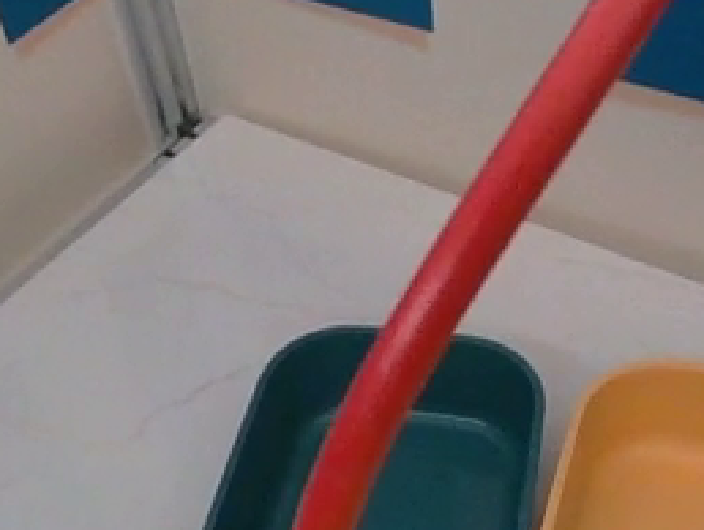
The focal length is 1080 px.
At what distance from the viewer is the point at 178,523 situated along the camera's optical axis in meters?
0.634

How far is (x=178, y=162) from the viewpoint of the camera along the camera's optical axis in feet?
2.945

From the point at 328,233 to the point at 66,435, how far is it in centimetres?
24.8

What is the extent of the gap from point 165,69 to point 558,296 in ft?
1.328

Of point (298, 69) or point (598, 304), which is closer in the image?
point (598, 304)

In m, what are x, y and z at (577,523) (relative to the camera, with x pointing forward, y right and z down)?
(0.589, 0.124, 0.142)

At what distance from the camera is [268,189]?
0.858 m

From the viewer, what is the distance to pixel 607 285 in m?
0.740

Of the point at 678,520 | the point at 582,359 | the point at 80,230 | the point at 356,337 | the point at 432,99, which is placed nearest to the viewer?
the point at 678,520

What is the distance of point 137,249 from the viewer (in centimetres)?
82.3

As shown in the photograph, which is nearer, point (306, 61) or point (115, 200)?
point (306, 61)

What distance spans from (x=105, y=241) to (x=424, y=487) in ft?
1.133

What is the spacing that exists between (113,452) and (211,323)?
0.400 ft

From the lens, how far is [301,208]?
0.836 m

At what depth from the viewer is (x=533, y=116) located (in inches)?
2.34

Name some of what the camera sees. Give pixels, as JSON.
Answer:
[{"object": "red cable", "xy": [500, 184]}]

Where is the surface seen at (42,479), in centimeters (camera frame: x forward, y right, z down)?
(66.8, -19.9, 13.7)

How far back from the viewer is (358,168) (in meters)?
0.865
